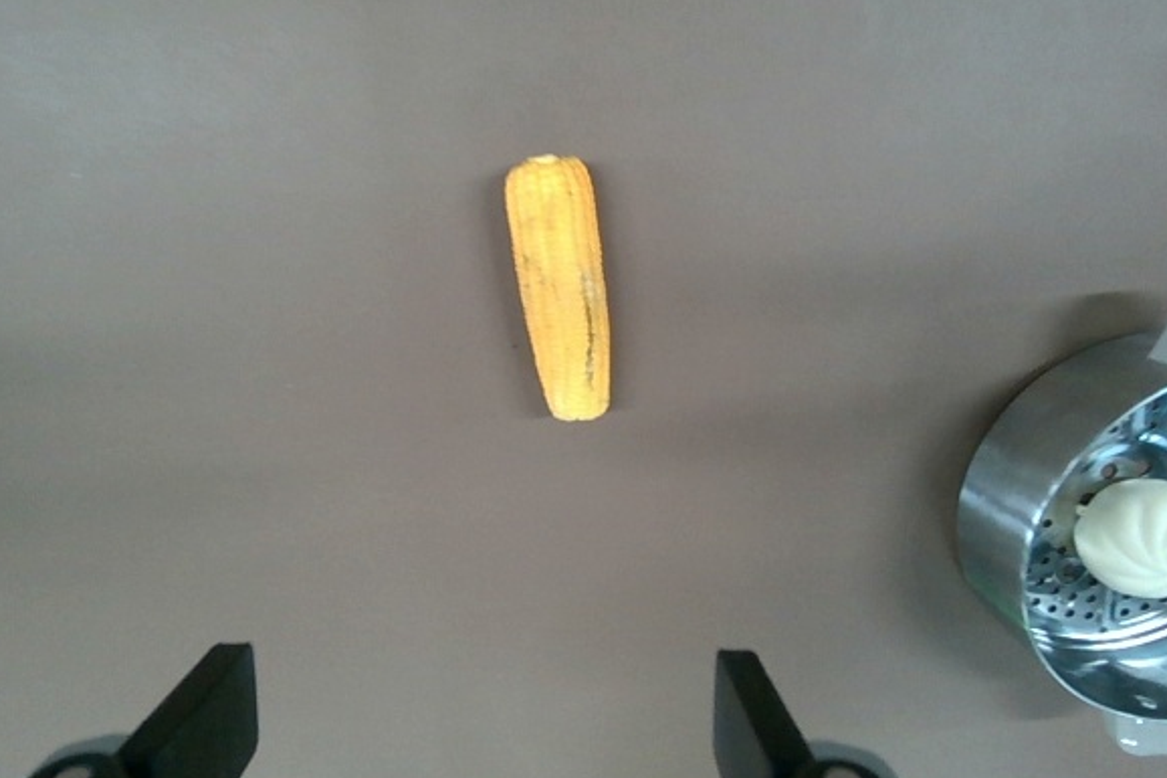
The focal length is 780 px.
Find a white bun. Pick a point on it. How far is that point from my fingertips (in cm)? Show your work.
Where the fingertips would meet: at (492, 667), depth ≈ 16.4 cm
White bun: at (1127, 536), depth ≈ 50.1 cm
Ahead = object depth − fingertip depth = 50.1 − 16.4 = 33.7 cm
Right of the fingertips ≈ 38.8 cm
Down from the fingertips ≈ 4.0 cm
Total distance = √(ahead² + right² + down²) = √(33.7² + 38.8² + 4.0²) = 51.5 cm
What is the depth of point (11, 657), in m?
0.551
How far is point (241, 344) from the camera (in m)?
0.490
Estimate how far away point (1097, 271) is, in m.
0.489
